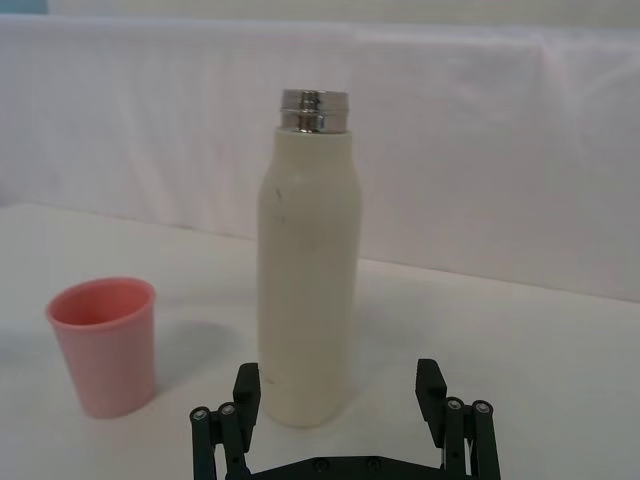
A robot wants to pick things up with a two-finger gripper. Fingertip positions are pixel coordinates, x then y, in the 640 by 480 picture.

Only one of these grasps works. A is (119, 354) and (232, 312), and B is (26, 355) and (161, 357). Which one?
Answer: B

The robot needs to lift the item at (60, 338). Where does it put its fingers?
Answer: [[35, 354], [174, 320]]

